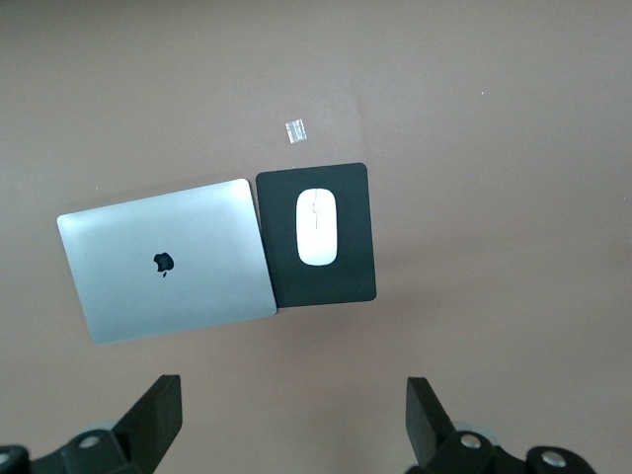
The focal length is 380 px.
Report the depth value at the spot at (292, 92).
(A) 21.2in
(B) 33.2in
A
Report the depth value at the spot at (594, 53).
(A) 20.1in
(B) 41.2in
A
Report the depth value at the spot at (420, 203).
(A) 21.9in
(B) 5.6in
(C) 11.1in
A
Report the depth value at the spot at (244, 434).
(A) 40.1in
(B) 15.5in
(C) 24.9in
C
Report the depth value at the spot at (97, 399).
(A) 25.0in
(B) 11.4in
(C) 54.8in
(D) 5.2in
A
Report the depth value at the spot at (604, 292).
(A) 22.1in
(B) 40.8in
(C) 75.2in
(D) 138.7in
A
